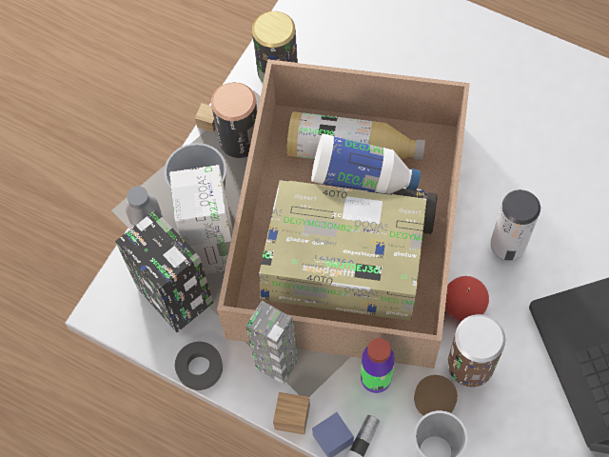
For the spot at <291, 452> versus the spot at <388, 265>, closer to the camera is the spot at <388, 265>.
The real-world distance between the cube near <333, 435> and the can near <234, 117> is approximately 47 centimetres.
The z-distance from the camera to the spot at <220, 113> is 157 centimetres.
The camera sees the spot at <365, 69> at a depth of 174 centimetres.
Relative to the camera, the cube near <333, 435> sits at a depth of 145 centimetres.
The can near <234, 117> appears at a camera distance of 156 centimetres.
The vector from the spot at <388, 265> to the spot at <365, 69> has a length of 42 centimetres.
